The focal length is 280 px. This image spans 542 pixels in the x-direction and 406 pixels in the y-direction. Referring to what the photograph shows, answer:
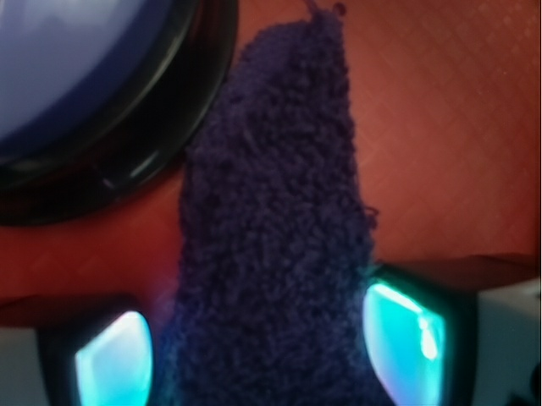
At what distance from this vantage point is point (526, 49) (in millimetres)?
75

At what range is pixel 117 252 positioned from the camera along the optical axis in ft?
0.198
